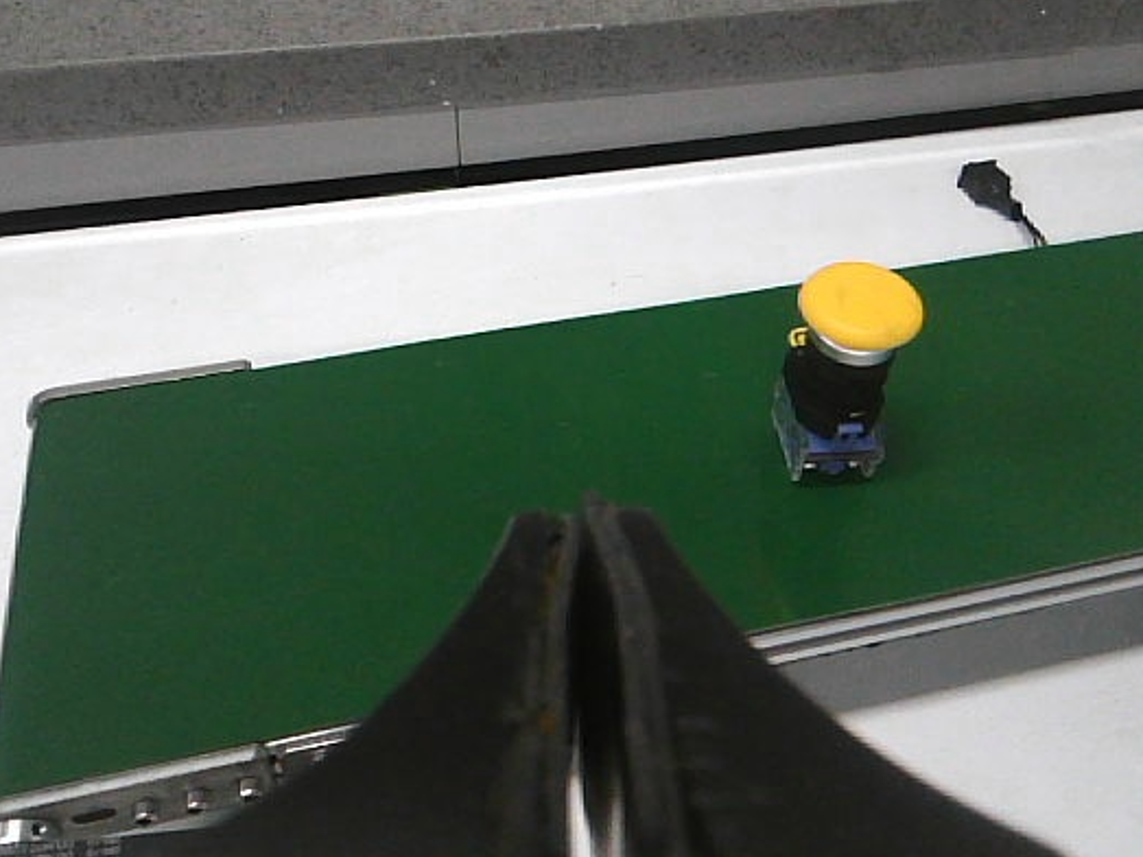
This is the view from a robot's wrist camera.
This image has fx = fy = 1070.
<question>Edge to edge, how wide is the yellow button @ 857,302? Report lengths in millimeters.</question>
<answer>36 mm</answer>
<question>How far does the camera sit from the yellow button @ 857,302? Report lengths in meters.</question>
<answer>0.32 m</answer>
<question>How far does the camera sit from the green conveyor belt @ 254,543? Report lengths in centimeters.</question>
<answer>36 cm</answer>
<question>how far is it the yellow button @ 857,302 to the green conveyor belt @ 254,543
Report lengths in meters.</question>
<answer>0.21 m</answer>
